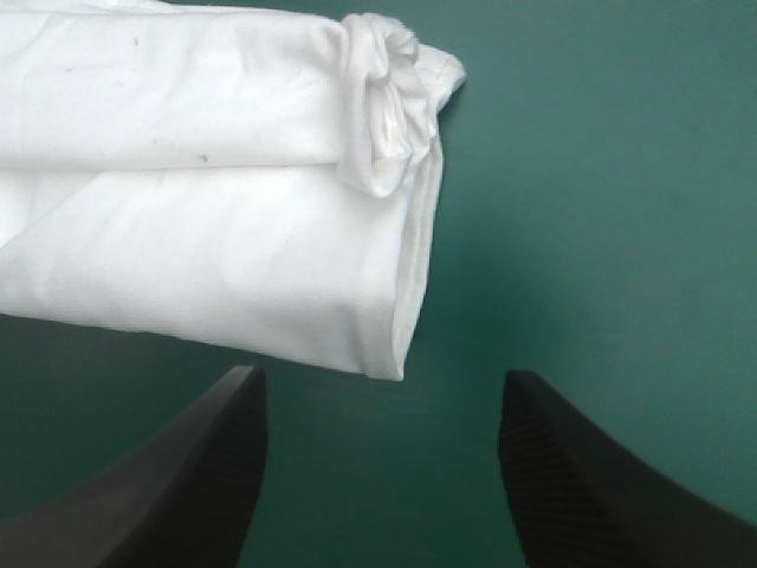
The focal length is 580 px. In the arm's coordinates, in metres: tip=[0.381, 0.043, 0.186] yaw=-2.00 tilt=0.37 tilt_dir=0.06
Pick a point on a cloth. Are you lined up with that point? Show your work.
Cloth: pixel (154, 113)
Where the gripper would land: (428, 332)
Error right in the picture ≈ -0.092 m
Error up in the picture ≈ 0.077 m
Picture right, in the arm's axes = (cos(yaw), sin(yaw)) = (cos(-2.00), sin(-2.00)) = (-0.416, -0.909)
Picture up, in the arm's axes = (-sin(yaw), cos(yaw)) = (0.909, -0.416)
Move = error right × picture right + error up × picture up = -0.092 × (-0.416, -0.909) + 0.077 × (0.909, -0.416) = (0.108, 0.052) m
Goal = tip + move = (0.381, 0.043) + (0.108, 0.052) = (0.489, 0.095) m
Distance to move = √(0.108² + 0.052²) = 0.120 m
Lined up (within 0.02 m)? 0.120 ≥ 0.02, so no
